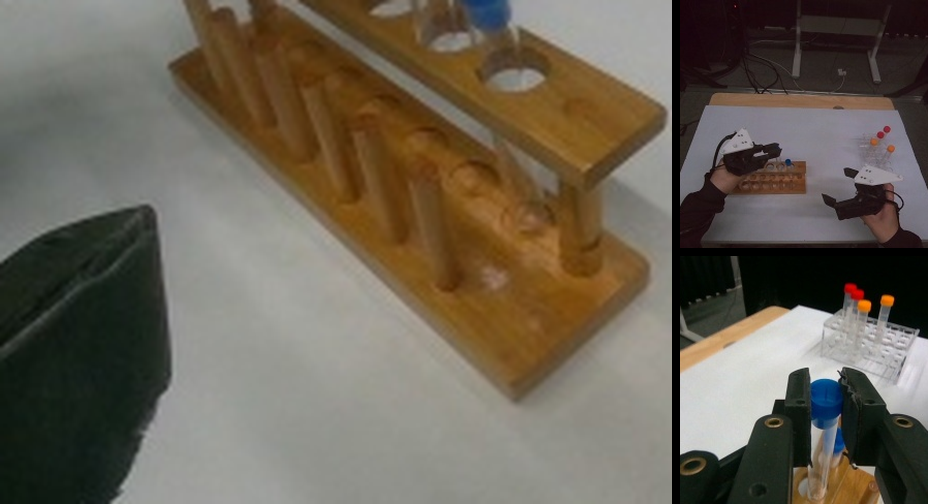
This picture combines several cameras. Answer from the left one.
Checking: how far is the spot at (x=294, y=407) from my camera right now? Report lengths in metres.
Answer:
roughly 0.277 m
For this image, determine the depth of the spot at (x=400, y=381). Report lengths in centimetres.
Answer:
roughly 27.3 cm
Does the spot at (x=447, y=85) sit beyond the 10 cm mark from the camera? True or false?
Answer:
true
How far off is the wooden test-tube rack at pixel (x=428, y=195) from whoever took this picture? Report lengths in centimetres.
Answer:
roughly 24.0 cm
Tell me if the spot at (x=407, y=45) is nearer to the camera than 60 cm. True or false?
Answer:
true
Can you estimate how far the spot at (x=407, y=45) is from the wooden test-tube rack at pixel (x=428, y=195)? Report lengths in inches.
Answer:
roughly 2.0 in
